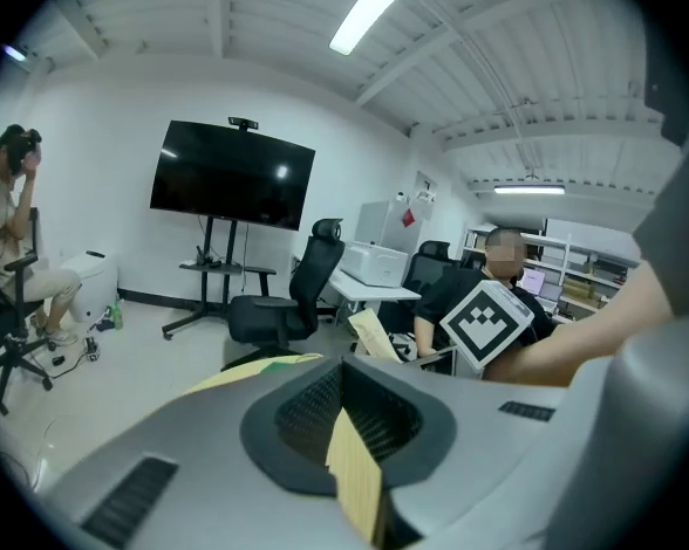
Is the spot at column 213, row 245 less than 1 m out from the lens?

No.

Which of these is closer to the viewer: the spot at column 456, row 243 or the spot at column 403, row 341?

I'd say the spot at column 403, row 341.

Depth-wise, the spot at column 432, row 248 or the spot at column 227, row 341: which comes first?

Closer: the spot at column 227, row 341

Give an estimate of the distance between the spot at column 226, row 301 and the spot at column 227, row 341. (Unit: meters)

approx 0.51 m

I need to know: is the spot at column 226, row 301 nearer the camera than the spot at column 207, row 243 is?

No.

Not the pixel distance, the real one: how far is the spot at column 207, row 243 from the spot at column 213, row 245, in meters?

Approximately 0.24 m.

